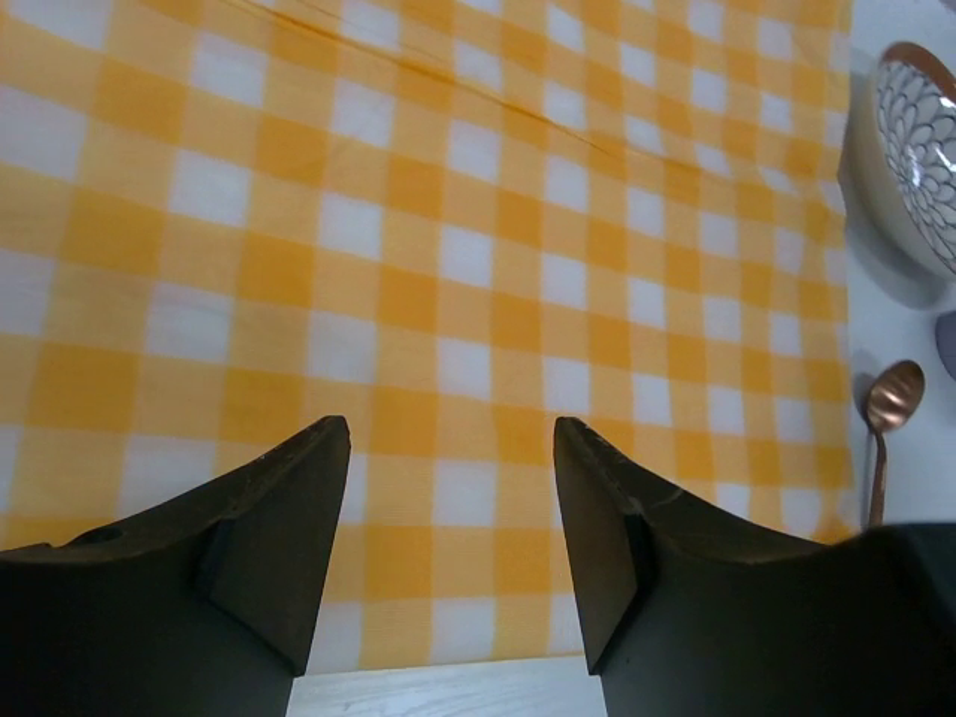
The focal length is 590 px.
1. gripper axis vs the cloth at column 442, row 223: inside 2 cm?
no
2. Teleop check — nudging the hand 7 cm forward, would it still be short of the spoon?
yes
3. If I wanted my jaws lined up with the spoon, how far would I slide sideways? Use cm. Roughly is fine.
right: 28 cm
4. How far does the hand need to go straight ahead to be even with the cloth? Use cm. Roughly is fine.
12 cm
